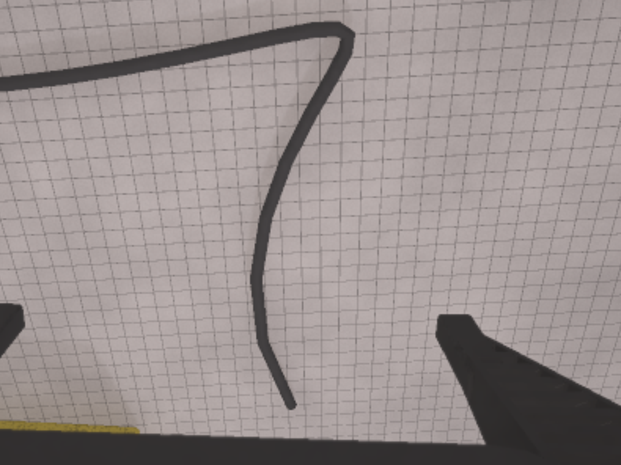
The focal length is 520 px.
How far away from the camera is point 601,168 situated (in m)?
0.219

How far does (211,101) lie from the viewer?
7.29 inches

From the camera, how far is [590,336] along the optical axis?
0.267m

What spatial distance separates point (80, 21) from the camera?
0.540 feet

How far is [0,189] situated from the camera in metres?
0.193

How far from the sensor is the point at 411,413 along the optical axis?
0.282 meters

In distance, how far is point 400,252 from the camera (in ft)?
0.754

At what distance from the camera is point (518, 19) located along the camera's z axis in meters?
0.184

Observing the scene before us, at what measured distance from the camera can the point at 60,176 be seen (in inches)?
7.60
